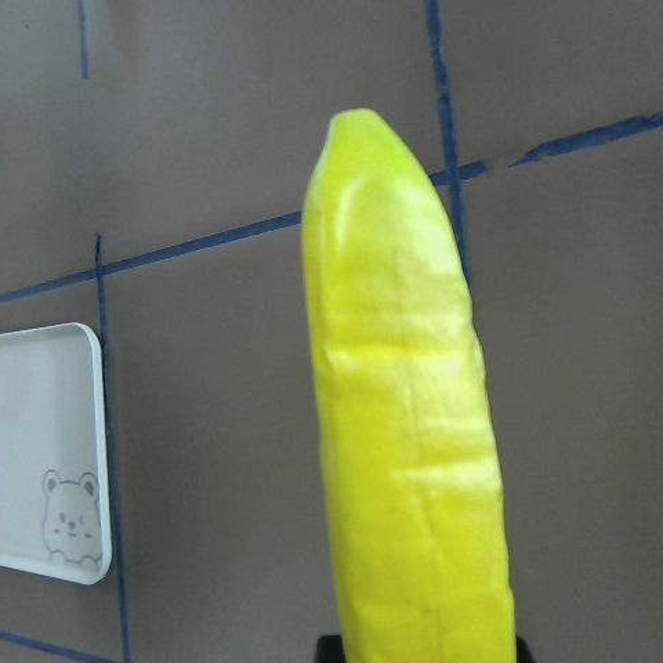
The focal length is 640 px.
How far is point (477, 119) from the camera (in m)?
0.43
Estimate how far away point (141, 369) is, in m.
0.62
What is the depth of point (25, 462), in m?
0.73
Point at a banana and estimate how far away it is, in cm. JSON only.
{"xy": [412, 482], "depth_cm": 11.5}
